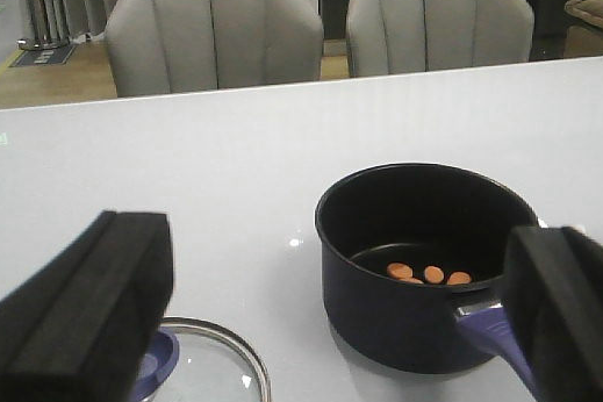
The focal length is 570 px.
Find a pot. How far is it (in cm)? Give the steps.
Pixel: (422, 260)
Endpoints: (380, 363), (442, 167)
Size in the image = √((442 - 380)² + (363 - 167)²) = 206 px
Physical size ≈ 17.2 cm
Depth = focal length · physical size / size in the image = 570 · 17.2 / 206 = 47.6 cm
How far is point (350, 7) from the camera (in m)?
1.343
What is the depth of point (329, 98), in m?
0.901
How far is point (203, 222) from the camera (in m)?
0.585
